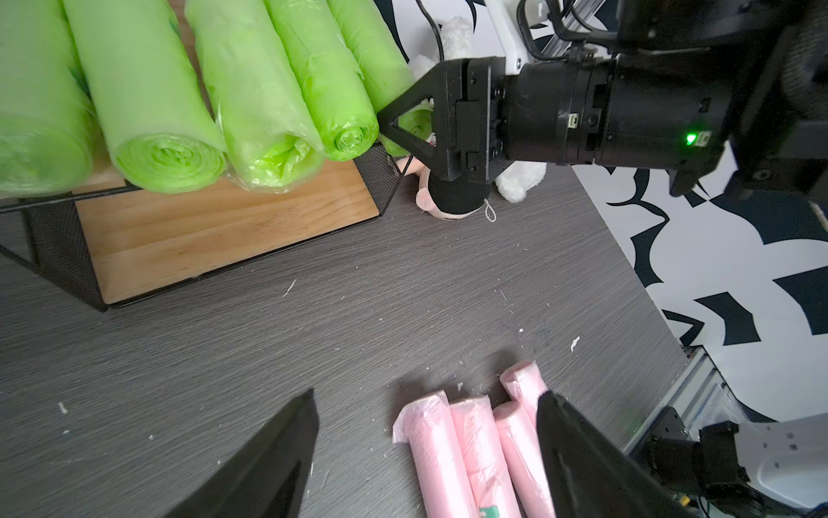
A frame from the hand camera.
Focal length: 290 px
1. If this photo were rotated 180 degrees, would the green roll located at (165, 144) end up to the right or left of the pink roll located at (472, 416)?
right
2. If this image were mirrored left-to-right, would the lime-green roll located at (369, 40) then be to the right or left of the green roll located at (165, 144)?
left
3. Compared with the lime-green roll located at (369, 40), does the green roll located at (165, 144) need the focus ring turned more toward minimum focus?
yes
